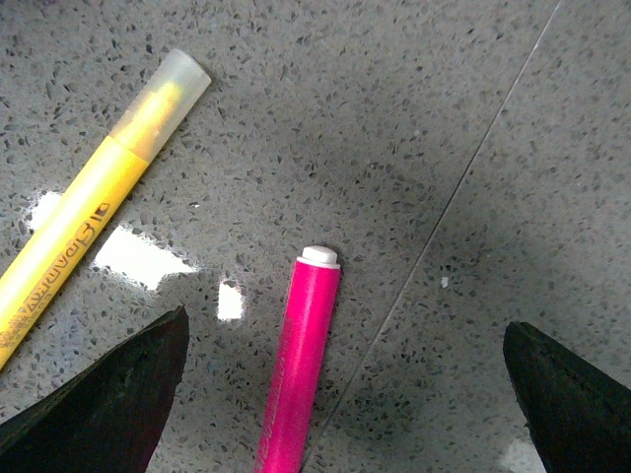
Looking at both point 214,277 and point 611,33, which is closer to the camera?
point 214,277

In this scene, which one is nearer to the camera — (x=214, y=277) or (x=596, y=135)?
(x=214, y=277)

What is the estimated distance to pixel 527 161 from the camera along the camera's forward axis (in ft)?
0.490

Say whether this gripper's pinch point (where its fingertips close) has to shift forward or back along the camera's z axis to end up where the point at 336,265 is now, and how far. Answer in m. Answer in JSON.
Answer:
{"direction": "forward", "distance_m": 0.029}

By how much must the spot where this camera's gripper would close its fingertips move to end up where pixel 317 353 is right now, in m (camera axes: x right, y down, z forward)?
(-0.007, 0.014, 0.028)

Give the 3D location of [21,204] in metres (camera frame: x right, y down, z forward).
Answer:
(-0.093, -0.012, 0.123)

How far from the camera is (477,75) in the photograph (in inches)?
5.73

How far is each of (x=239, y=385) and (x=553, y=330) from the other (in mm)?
122

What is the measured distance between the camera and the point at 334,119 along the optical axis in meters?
0.138

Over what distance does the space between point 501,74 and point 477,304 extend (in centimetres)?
8.7

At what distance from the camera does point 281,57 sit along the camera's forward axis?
0.441 feet

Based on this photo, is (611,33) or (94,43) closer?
(94,43)

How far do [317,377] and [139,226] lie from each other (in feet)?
0.256

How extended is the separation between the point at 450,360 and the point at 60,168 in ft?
0.492

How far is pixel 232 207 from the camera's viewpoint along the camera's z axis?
133 millimetres

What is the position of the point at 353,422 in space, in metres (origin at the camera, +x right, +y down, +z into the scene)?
(0.014, 0.065, 0.141)

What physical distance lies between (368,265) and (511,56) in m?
0.097

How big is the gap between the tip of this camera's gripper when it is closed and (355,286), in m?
0.041

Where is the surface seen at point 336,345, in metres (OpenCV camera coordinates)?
(0.008, 0.037, 0.140)

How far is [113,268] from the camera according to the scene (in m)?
0.128

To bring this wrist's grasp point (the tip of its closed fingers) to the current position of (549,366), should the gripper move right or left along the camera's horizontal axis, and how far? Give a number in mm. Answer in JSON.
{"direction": "right", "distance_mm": 42}

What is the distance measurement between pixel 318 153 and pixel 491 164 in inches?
2.59

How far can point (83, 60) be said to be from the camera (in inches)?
4.93

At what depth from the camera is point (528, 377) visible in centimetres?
9.0

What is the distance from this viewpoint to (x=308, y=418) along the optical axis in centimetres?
13.0
